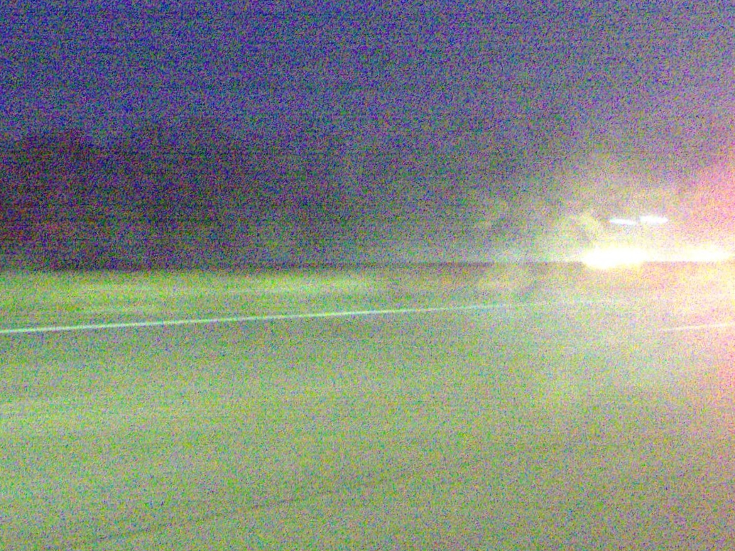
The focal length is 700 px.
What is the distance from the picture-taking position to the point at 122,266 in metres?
11.7

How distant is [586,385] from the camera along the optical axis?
23.1 ft

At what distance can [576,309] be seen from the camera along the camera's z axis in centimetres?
1353

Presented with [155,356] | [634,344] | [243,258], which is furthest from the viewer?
[243,258]

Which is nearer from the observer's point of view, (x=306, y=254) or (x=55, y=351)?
(x=55, y=351)

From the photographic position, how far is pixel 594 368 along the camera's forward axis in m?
8.01

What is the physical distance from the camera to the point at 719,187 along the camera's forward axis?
25586 mm

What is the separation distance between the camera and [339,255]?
56.7 feet

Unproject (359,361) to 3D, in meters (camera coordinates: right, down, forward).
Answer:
(-0.09, 0.92, 7.92)

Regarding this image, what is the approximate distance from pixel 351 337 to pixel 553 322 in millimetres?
3753

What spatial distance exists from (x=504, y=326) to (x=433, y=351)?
276 centimetres

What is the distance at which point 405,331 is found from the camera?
1040 centimetres

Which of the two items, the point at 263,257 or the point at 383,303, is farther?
the point at 263,257

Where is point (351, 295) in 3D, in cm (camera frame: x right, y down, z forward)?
(-32, 37, 1408)

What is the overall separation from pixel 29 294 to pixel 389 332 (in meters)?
5.71

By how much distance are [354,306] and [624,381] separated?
6.68 metres

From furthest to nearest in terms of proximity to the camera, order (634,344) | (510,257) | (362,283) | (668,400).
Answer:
(510,257) > (362,283) > (634,344) > (668,400)

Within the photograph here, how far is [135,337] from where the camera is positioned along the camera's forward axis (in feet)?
29.8

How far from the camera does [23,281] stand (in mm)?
10837

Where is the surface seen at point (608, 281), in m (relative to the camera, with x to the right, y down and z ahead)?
(6.40, 0.14, 18.87)

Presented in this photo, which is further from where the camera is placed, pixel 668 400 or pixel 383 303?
pixel 383 303

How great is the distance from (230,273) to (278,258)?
380cm

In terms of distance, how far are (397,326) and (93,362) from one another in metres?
4.62
